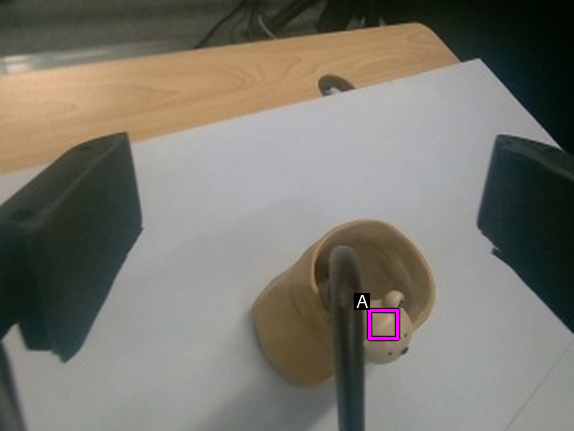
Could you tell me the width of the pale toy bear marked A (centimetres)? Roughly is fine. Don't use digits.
Two centimetres
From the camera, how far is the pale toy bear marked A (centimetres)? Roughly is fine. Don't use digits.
Eighteen centimetres
